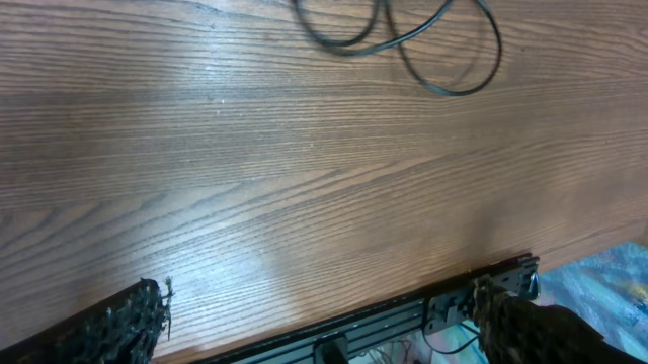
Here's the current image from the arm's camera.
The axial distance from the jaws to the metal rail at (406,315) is 267mm.
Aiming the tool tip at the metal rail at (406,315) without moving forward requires 117mm right and 306mm down.
